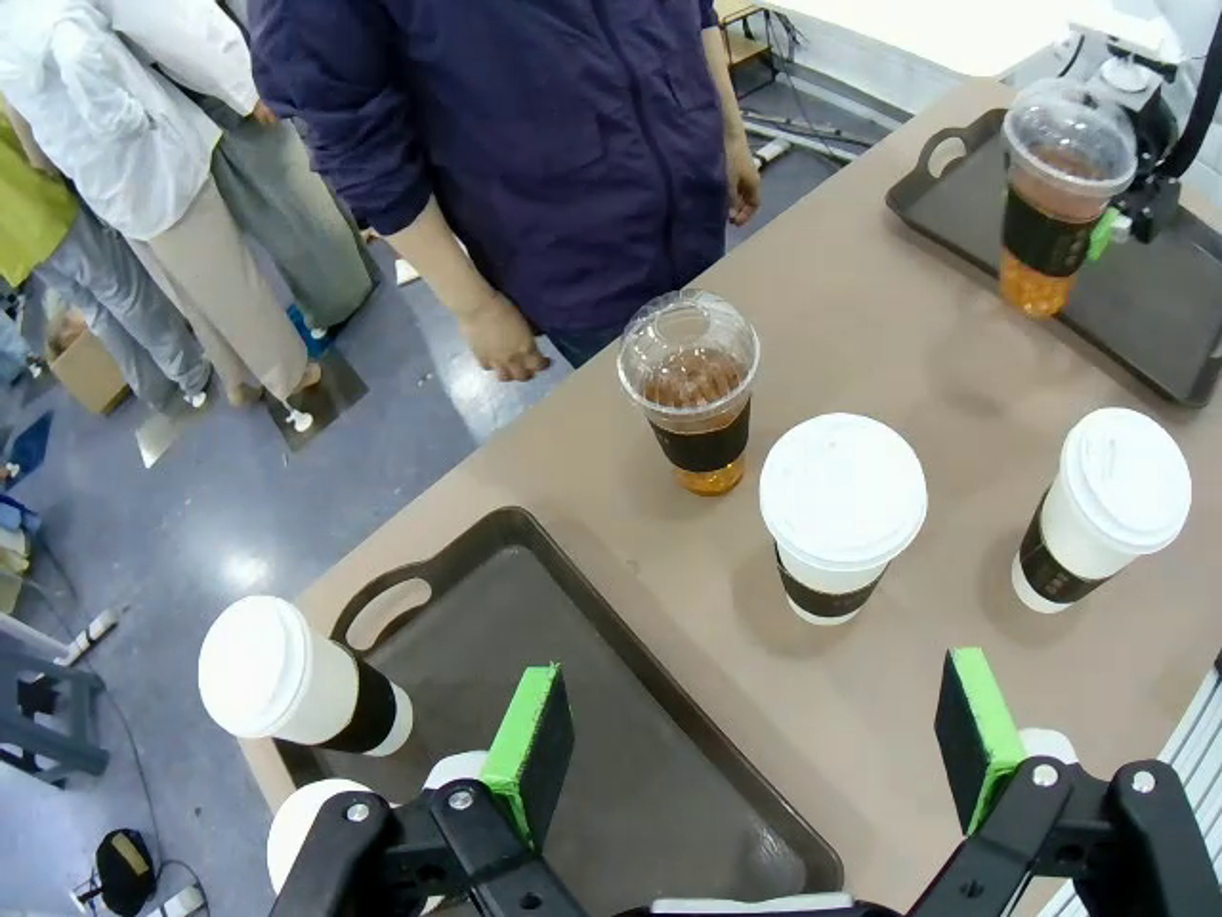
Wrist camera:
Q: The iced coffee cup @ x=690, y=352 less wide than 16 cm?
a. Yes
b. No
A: a
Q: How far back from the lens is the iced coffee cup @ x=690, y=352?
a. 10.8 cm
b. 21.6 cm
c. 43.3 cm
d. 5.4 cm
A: c
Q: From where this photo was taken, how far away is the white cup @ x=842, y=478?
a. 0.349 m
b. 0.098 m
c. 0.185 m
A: a
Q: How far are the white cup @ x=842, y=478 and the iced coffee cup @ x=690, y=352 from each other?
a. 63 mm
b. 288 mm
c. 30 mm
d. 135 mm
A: d
